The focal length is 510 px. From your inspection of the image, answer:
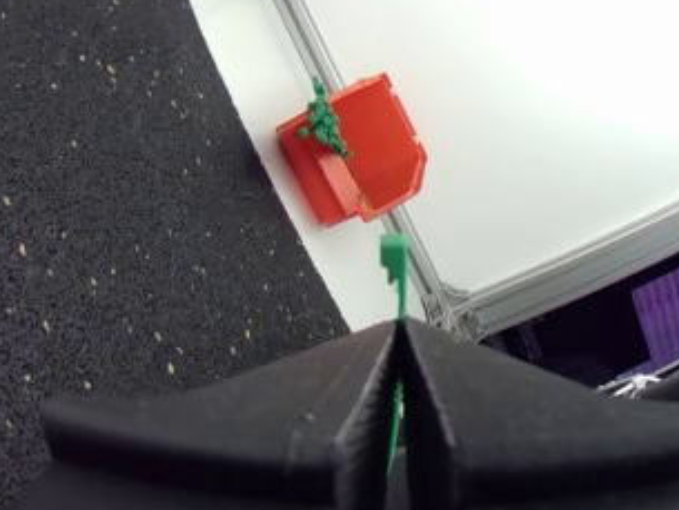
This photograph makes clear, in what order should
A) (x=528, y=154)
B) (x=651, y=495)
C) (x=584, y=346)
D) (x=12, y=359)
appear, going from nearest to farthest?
(x=651, y=495) < (x=12, y=359) < (x=528, y=154) < (x=584, y=346)

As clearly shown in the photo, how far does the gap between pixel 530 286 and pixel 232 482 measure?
2.845ft

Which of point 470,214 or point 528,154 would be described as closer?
point 528,154

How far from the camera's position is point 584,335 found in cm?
188.1

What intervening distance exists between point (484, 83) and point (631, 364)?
5.493 ft

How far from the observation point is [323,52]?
2.607ft

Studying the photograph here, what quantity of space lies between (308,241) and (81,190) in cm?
31.2

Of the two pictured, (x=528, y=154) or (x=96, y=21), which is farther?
(x=528, y=154)

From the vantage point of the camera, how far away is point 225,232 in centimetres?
39.2

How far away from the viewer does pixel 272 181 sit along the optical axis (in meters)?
0.530

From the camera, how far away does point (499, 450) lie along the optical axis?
40 millimetres

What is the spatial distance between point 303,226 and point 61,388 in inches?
14.89

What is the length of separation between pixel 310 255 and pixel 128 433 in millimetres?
503

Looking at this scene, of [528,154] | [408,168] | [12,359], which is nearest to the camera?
[12,359]

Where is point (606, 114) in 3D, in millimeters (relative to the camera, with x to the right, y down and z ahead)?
(447, -229, 739)

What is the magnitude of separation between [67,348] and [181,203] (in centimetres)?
15.6

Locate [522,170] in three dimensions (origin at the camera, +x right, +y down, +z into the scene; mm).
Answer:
(309, -141, 808)

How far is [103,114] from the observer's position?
300 mm

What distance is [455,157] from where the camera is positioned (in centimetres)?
82.9

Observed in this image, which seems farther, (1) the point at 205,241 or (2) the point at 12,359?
(1) the point at 205,241

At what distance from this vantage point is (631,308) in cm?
181.2

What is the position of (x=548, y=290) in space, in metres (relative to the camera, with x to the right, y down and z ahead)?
(0.364, 0.069, 0.832)

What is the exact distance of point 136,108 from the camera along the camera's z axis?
0.335m
